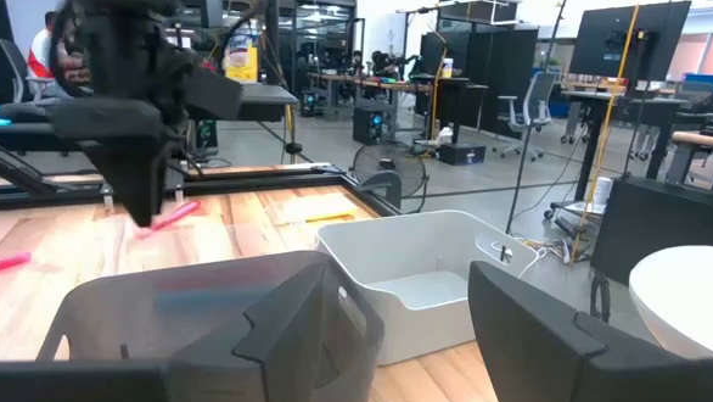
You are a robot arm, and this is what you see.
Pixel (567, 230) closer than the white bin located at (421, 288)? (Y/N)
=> N
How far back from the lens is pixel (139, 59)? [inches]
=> I'd say 11.6 in.
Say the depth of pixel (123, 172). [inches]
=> 11.8 in or so.
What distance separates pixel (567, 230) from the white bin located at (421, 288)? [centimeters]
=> Best guess: 285.8 cm.
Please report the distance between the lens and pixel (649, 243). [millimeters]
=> Depth: 2011 mm.
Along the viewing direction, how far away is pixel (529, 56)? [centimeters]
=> Somewhere near 437.9 cm.
